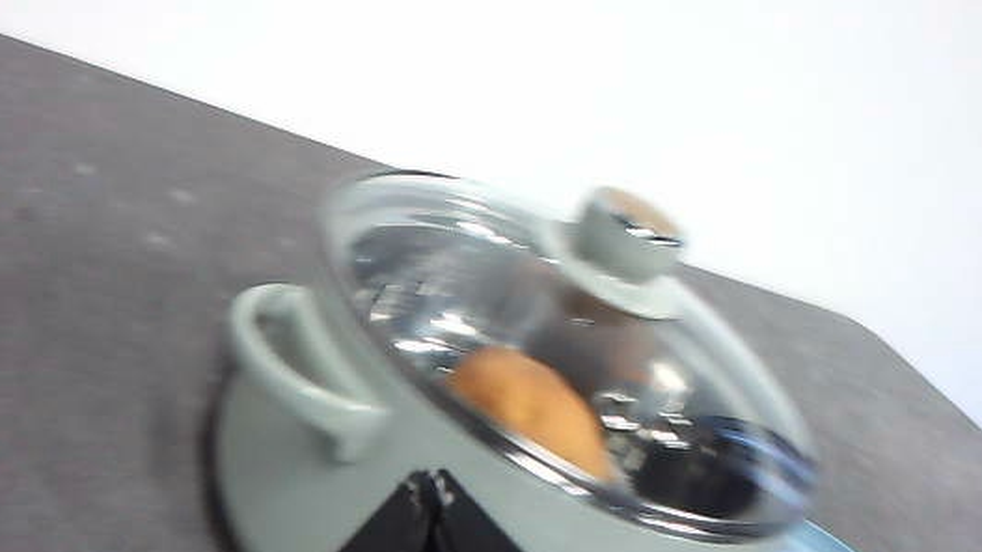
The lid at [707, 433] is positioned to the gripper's right.
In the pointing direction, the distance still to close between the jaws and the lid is 0.264 meters.
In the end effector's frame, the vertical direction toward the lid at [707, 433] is down.
